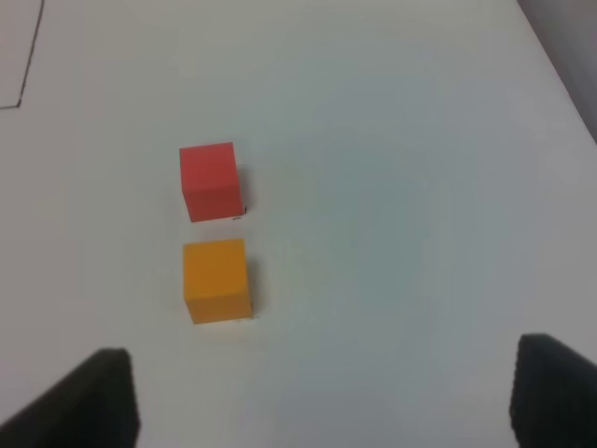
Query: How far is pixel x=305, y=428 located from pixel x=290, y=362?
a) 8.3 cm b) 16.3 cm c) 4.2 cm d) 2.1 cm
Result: c
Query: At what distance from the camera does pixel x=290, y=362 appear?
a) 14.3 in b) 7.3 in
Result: a
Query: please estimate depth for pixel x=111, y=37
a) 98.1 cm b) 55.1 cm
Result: b
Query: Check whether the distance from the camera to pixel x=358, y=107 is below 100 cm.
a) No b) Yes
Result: b
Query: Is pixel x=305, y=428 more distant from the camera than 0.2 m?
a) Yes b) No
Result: a
